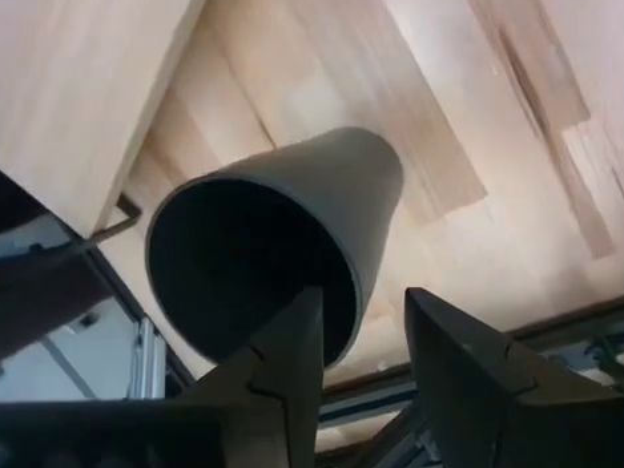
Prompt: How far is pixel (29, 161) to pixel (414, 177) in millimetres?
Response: 228

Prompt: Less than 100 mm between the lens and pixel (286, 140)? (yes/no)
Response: No.

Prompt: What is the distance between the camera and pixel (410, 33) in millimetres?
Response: 210

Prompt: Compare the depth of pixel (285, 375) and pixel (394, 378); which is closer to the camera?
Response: pixel (285, 375)

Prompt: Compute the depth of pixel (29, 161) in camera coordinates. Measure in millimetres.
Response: 267

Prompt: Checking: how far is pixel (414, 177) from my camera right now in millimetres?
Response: 237

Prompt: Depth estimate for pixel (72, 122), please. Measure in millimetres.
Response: 244

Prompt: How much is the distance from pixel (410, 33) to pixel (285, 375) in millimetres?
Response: 195

